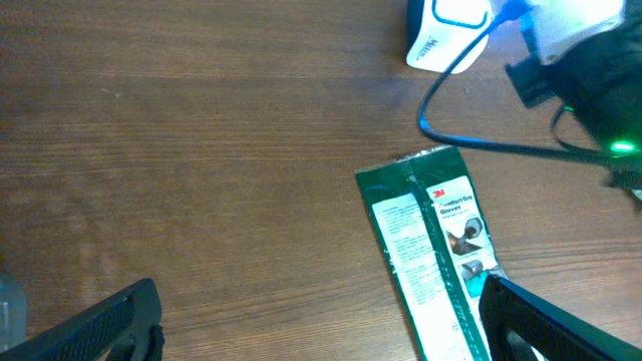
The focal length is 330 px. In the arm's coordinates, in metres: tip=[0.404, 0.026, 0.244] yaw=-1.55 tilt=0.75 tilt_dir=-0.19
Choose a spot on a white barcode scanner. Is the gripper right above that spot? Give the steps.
White barcode scanner: pixel (446, 21)
Where the gripper would land: (273, 279)
Offset right in the picture ≈ 0.184 m
Offset up in the picture ≈ 0.293 m
Picture right, in the arm's axes = (cos(yaw), sin(yaw)) = (cos(-1.55), sin(-1.55)) = (0.021, -1.000)
Picture up, in the arm's axes = (-sin(yaw), cos(yaw)) = (1.000, 0.021)
Move = offset right × picture right + offset up × picture up = 0.184 × (0.021, -1.000) + 0.293 × (1.000, 0.021) = (0.297, -0.178) m
Goal = tip + move = (0.404, 0.026) + (0.297, -0.178) = (0.701, -0.152) m
Distance to move = √(0.297² + (-0.178)²) = 0.346 m
Lined up (within 0.02 m)? 0.346 ≥ 0.02, so no
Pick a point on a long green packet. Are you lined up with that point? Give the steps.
Long green packet: pixel (417, 190)
Where the gripper would land: (273, 279)
Offset right in the picture ≈ 0.161 m
Offset up in the picture ≈ 0.102 m
Picture right, in the arm's axes = (cos(yaw), sin(yaw)) = (cos(-1.55), sin(-1.55)) = (0.021, -1.000)
Picture up, in the arm's axes = (-sin(yaw), cos(yaw)) = (1.000, 0.021)
Move = offset right × picture right + offset up × picture up = 0.161 × (0.021, -1.000) + 0.102 × (1.000, 0.021) = (0.105, -0.159) m
Goal = tip + move = (0.404, 0.026) + (0.105, -0.159) = (0.509, -0.133) m
Distance to move = √(0.105² + (-0.159)²) = 0.191 m
Lined up (within 0.02 m)? 0.191 ≥ 0.02, so no
